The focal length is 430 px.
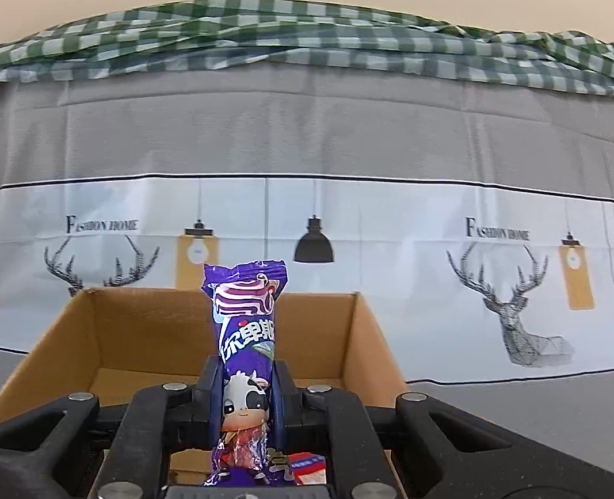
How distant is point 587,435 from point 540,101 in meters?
0.561

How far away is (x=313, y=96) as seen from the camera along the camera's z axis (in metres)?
0.627

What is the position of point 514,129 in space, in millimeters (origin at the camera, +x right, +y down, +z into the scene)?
(364, -206, 663)

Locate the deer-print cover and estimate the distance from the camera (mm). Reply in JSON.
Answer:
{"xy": [310, 227], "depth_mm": 628}

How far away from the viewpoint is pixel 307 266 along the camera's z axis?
2.046 ft

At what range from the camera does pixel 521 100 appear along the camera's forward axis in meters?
0.667

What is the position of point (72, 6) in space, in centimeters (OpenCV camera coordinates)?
(-45.3, -50.7, 67.6)

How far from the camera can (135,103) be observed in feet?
1.958

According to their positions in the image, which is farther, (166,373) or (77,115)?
(77,115)

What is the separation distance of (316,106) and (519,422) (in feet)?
1.686

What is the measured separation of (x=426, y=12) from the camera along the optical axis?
29.73 inches

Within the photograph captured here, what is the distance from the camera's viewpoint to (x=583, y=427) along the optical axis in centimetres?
40.9

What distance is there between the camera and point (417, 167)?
642mm

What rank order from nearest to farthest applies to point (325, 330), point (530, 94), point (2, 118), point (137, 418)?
point (137, 418)
point (325, 330)
point (2, 118)
point (530, 94)

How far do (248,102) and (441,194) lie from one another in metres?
0.322

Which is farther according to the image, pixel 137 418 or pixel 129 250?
pixel 129 250

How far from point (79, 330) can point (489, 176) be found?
623 millimetres

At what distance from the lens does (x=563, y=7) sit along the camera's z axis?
2.492 feet
